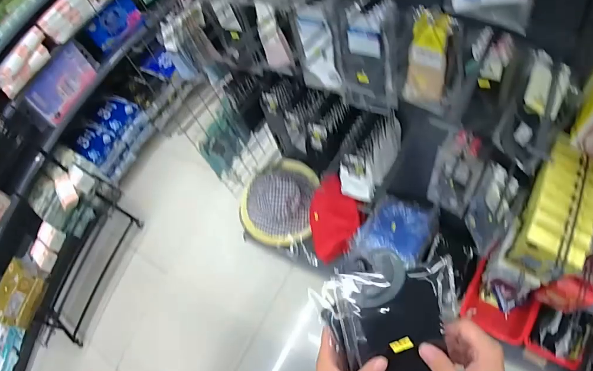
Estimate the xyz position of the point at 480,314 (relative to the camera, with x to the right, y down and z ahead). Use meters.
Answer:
(0.675, 0.463, 1.159)

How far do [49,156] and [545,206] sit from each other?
2468 mm

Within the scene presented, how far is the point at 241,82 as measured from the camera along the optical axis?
3.626ft

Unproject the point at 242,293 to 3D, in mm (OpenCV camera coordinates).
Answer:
(-261, 498, 1649)

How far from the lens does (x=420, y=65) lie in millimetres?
659

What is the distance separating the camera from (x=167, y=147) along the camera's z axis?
7.216ft

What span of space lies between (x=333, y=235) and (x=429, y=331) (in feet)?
3.484

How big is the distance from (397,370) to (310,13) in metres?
0.648

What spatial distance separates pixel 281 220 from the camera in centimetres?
144.0

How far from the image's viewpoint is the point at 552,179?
1.959 ft

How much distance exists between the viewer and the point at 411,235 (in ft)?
4.042

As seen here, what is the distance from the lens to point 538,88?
0.538 meters

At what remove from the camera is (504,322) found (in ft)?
3.632

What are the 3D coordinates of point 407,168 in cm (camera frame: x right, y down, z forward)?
(36.5, -6.0, 117.4)

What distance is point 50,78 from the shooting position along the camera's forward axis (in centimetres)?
154.7
